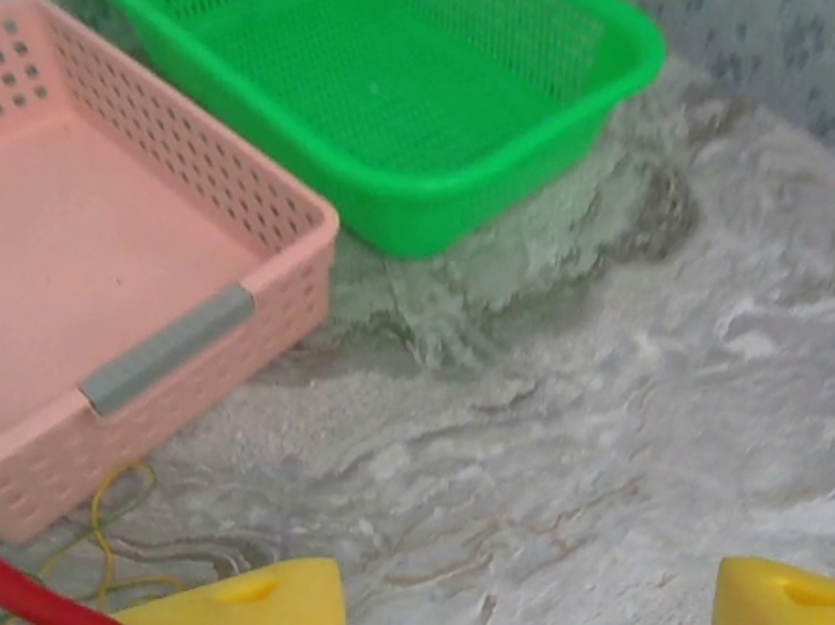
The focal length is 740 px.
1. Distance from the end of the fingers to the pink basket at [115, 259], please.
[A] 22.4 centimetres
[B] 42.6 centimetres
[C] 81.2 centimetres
B
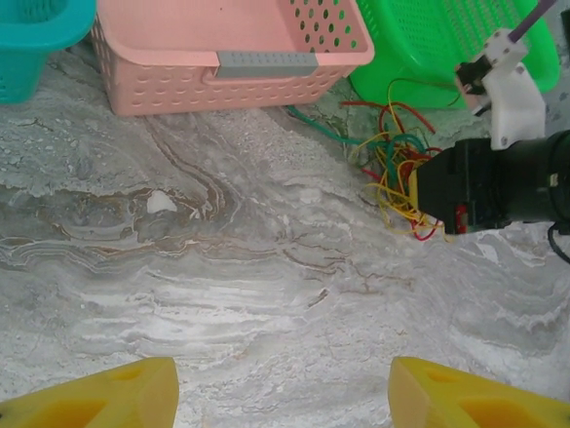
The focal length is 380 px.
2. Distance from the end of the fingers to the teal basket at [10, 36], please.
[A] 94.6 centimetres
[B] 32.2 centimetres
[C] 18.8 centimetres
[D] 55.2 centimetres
C
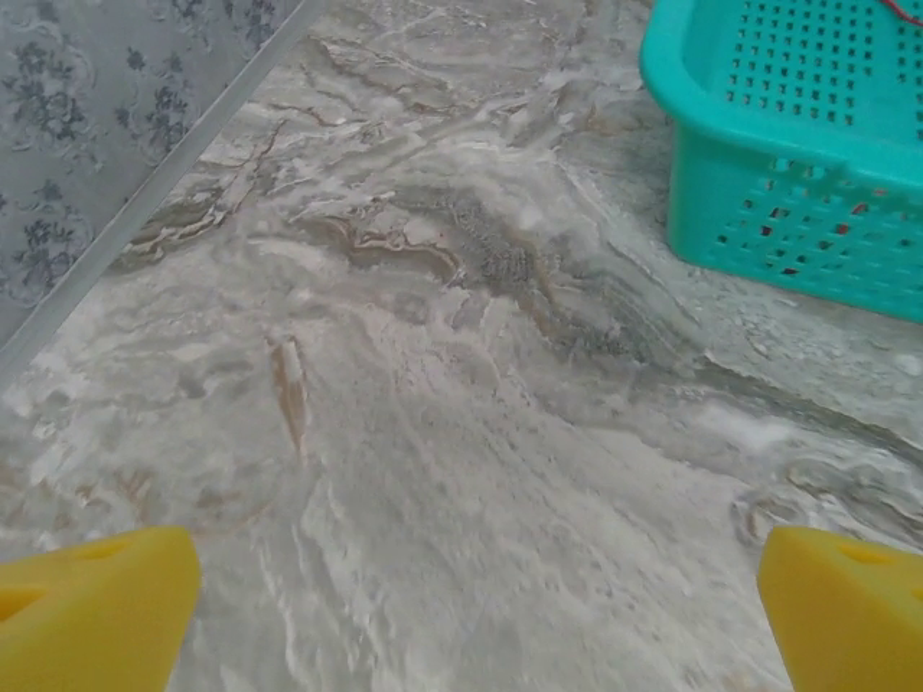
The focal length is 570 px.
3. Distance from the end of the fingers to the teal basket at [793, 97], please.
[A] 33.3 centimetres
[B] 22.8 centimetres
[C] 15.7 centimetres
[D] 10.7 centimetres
A
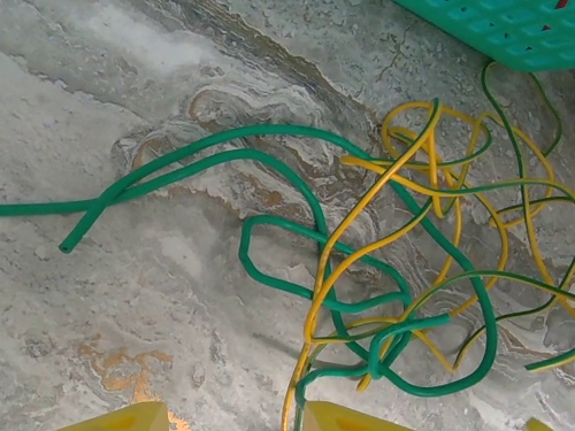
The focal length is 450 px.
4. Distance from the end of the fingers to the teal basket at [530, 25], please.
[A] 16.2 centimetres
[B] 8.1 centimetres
A
